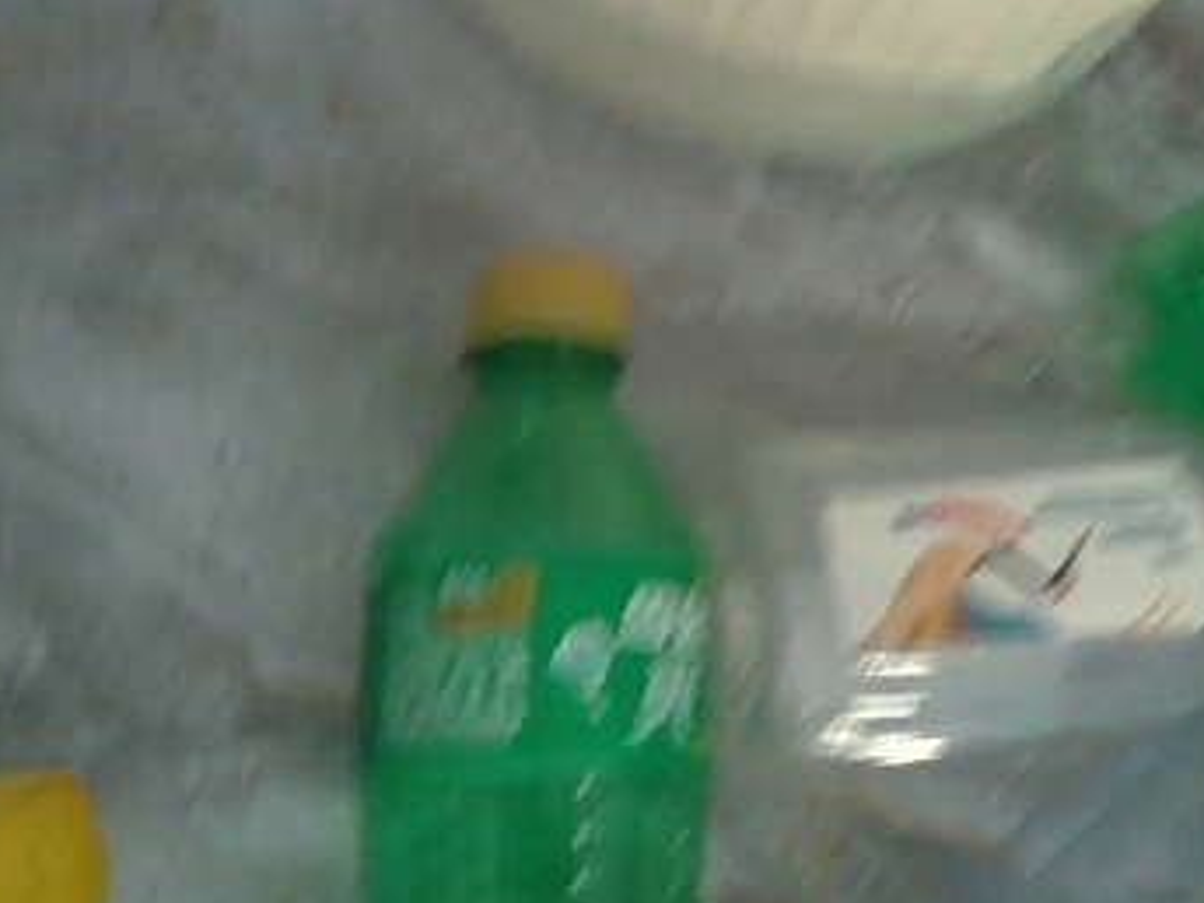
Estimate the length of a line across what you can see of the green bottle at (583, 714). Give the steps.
Actual size ≈ 5.7 cm
Edge pixels: (358, 714), (712, 714)
Size in pixels = 712 - 358 = 354 px
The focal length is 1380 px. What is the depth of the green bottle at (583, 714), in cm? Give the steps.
Depth = focal length × actual size / size in pixels = 1380 × 5.7 / 354 = 22.2 cm
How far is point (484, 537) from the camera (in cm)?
22.5
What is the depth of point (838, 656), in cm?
22.8
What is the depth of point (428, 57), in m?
0.318
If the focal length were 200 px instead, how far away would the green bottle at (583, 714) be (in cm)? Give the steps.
Depth = focal length × actual size / size in pixels = 200 × 5.7 / 354 = 3.2 cm
